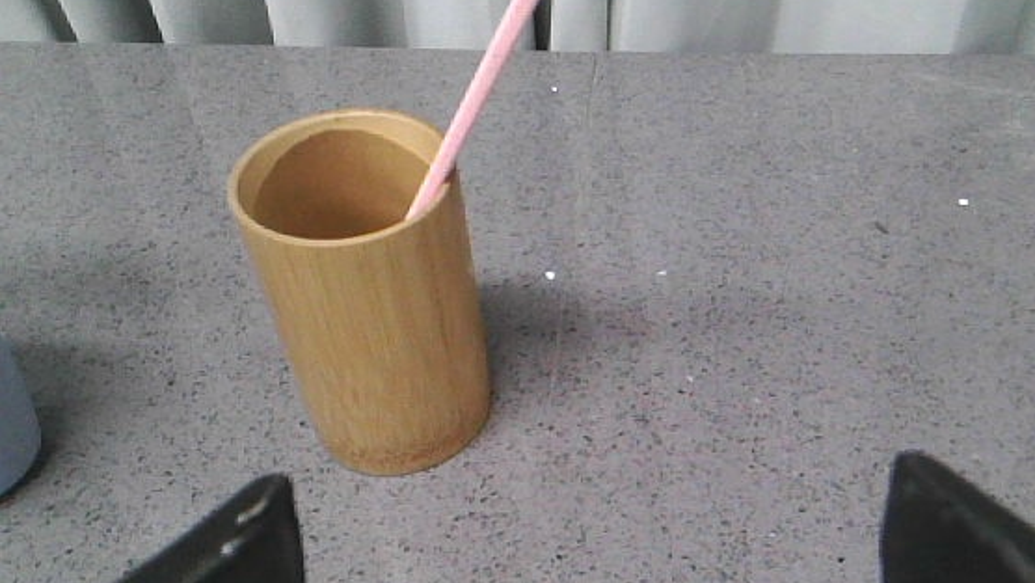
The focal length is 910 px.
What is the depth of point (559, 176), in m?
0.537
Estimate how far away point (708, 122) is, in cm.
57.6
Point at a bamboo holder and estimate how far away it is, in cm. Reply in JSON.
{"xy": [371, 306], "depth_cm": 31.3}
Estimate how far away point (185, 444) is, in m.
0.399
